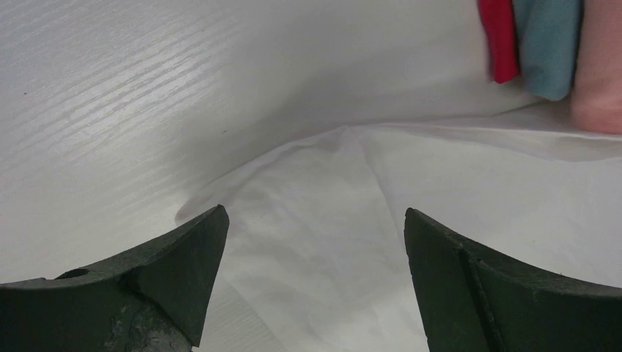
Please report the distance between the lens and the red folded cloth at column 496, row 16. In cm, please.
18.0 centimeters
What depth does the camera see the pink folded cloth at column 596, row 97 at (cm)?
16.0 centimeters
